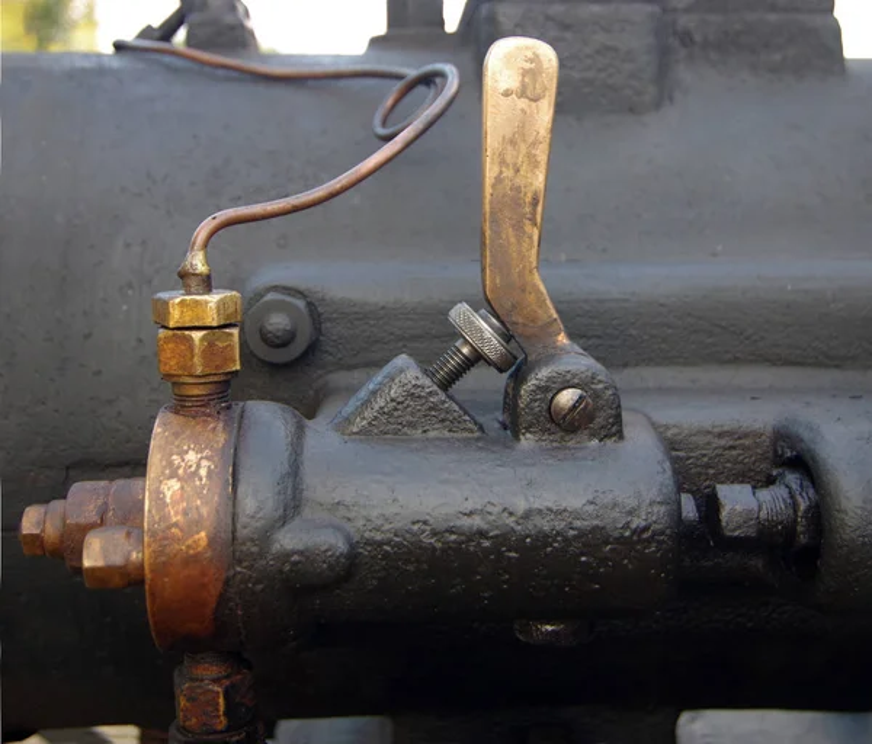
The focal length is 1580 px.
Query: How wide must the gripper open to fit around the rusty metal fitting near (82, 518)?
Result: 2.0 cm.
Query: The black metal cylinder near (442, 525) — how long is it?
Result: 11.5 cm.
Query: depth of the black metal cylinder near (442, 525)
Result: 41.1 cm.
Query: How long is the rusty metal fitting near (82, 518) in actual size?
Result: 3.5 cm.
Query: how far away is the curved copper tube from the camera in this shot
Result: 45.1 cm.
